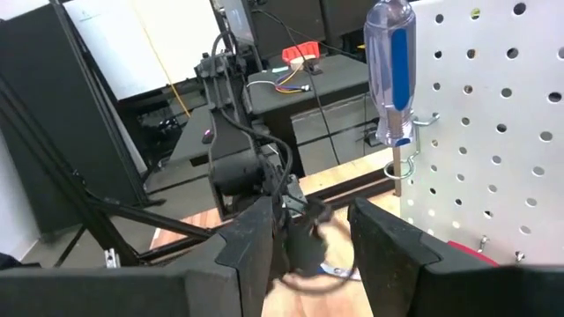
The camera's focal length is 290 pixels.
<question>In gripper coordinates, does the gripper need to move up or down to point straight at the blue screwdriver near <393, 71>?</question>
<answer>Move the gripper up.</answer>
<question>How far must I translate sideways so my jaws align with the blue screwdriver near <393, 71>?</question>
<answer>For the blue screwdriver near <393, 71>: 5.2 cm right.</answer>
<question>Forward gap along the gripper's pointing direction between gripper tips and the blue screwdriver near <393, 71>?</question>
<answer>About 7.9 cm, forward only.</answer>
